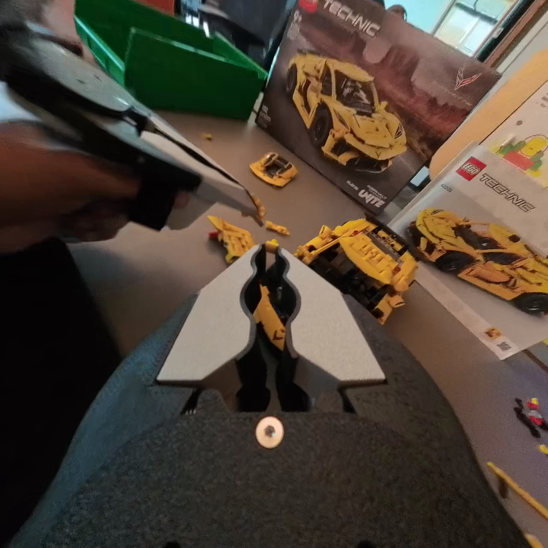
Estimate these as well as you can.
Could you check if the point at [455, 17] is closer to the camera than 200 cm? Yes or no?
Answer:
no
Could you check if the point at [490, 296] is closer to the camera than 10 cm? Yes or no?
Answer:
no
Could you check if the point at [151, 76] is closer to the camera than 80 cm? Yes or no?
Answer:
yes
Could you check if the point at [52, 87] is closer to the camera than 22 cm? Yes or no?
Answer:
yes
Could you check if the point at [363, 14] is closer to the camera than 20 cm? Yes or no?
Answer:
no
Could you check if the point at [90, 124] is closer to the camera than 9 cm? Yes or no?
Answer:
no
